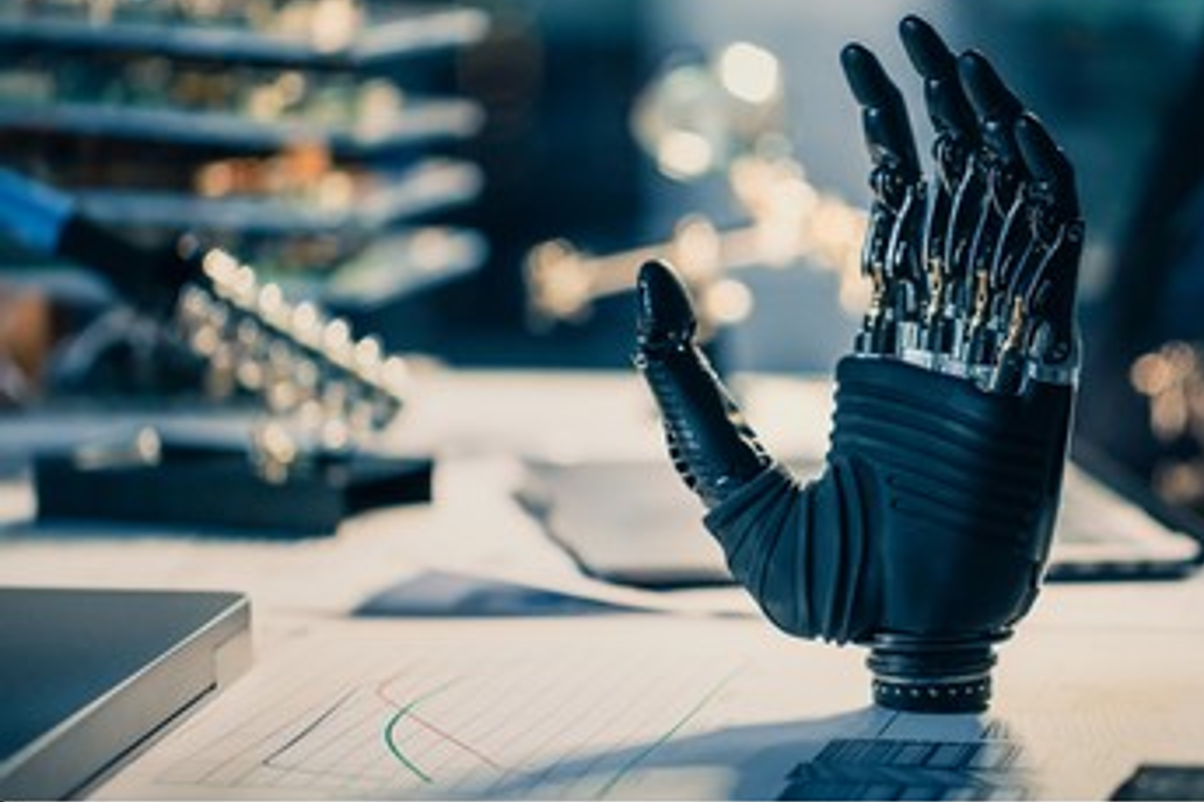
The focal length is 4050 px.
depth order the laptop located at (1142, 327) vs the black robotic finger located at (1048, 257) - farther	the laptop
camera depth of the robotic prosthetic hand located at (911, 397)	115 cm
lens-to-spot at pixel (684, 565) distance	140 cm
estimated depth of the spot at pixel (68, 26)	217 cm
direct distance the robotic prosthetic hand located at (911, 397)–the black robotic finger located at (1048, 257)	6 cm
